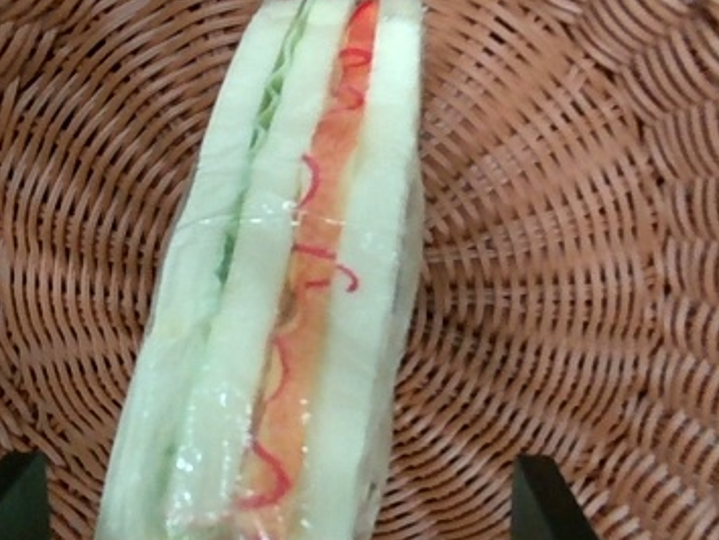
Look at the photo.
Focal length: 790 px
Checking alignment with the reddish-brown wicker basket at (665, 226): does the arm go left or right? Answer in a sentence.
Aligning the TCP with the reddish-brown wicker basket at (665, 226) requires a shift to the right.

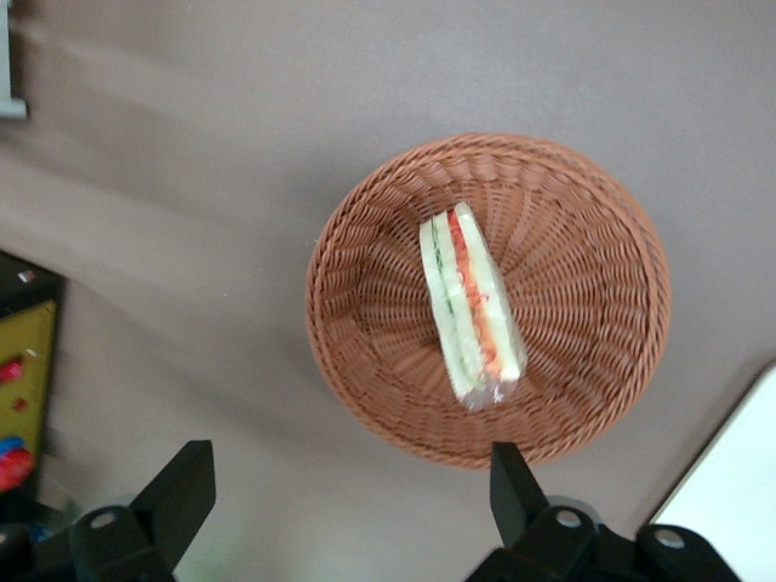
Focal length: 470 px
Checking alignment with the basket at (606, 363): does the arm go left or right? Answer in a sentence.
Aligning the TCP with the basket requires a shift to the right.

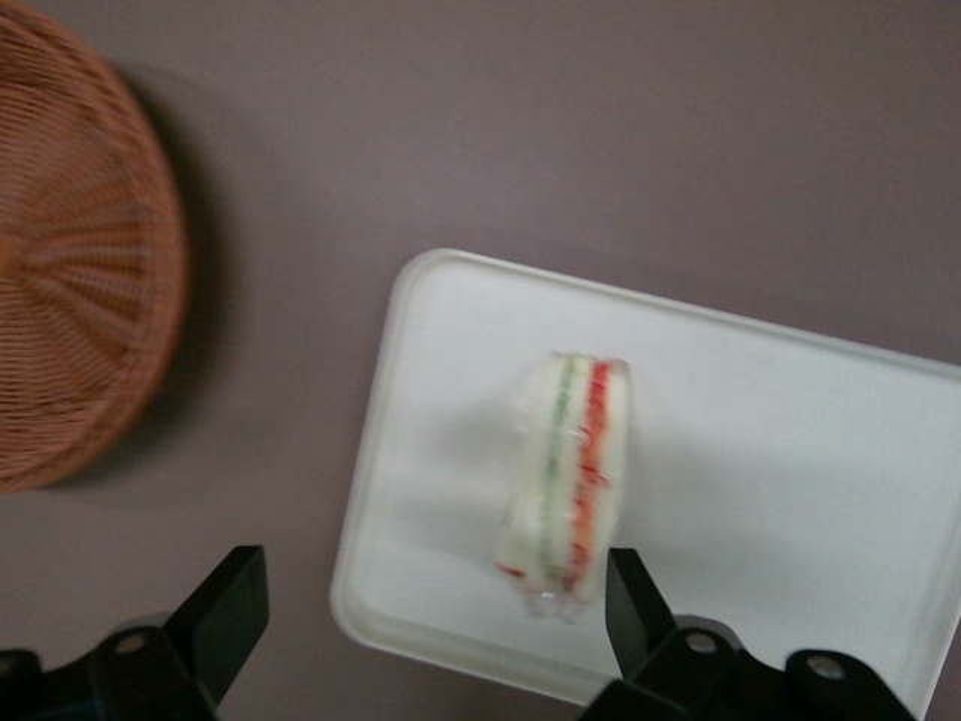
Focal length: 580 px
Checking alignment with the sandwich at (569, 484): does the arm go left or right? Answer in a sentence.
Aligning the TCP with the sandwich at (569, 484) requires a shift to the right.

